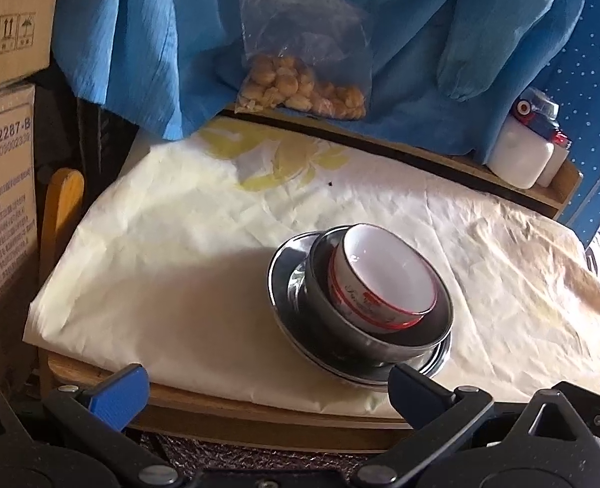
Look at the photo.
Operator: From the camera's point of view, is the spot at <219, 102> or the spot at <422, 337> farther away? Return JSON.
Robot: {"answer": "spot at <219, 102>"}
Operator: Need to know the nearer one: the spot at <318, 84> or the spot at <238, 361>. Return JSON.
Robot: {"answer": "spot at <238, 361>"}
Operator: please estimate depth for the spot at <394, 46>
Give it in cm. Round it. Return JSON.
Robot: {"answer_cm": 49}
Operator: Distance of the spot at <519, 77> from the lens, in cm? Round it. Return JSON.
Robot: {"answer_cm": 46}
Operator: Find the depth of the spot at <509, 106>. Give it in cm. Round it. Return JSON.
Robot: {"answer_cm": 48}
Operator: I'd like to know the distance between the spot at <238, 361> and the spot at <219, 102>. Give it in cm. Round it. Return JSON.
Robot: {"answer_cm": 34}
